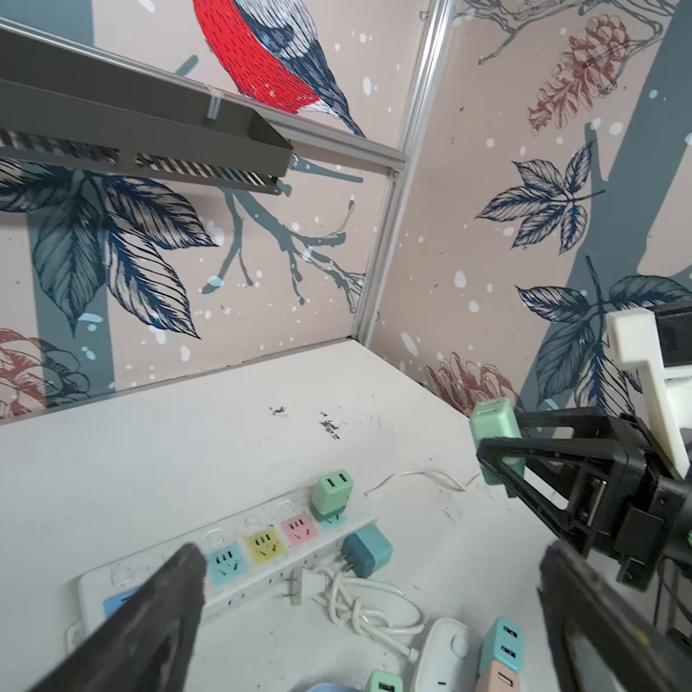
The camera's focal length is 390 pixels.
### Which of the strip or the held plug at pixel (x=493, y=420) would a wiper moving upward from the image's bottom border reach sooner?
the strip

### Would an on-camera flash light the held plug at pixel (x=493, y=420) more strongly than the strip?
yes

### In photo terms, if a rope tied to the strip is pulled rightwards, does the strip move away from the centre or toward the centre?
toward the centre

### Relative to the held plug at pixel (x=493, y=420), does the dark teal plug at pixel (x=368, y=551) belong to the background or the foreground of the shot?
the background

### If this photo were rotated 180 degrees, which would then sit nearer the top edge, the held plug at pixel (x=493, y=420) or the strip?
the strip

